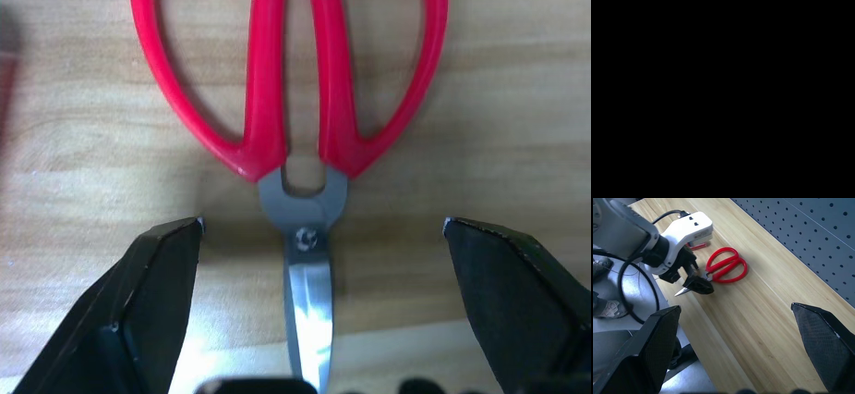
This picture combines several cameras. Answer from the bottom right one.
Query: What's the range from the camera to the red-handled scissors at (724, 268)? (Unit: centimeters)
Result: It's roughly 34.7 cm from the lens.
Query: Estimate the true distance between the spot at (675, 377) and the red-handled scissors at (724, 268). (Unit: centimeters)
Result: 76.3 cm
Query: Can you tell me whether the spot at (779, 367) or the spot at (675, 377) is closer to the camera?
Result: The spot at (779, 367) is closest.
